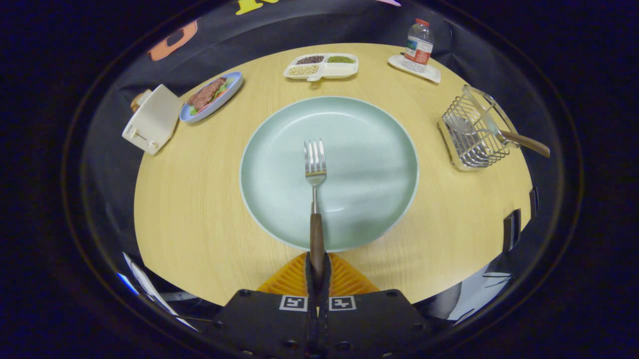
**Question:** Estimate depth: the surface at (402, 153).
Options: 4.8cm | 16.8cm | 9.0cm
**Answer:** 16.8cm

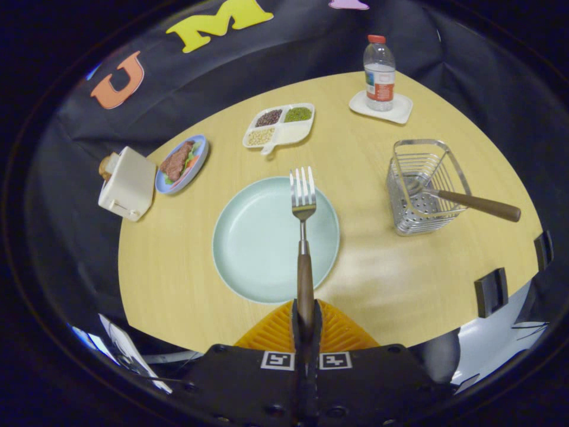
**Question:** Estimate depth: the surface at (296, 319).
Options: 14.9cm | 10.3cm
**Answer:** 10.3cm

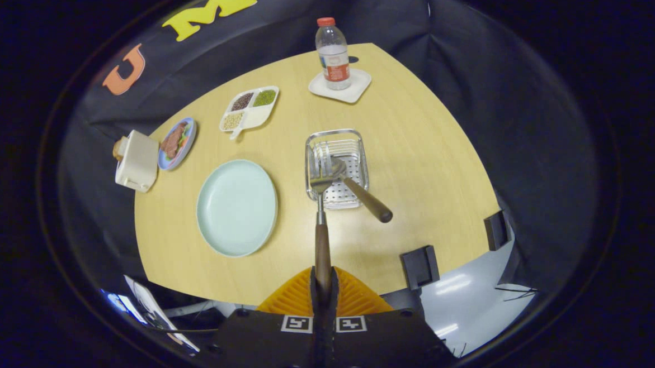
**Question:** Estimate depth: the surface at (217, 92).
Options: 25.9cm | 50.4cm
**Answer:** 50.4cm

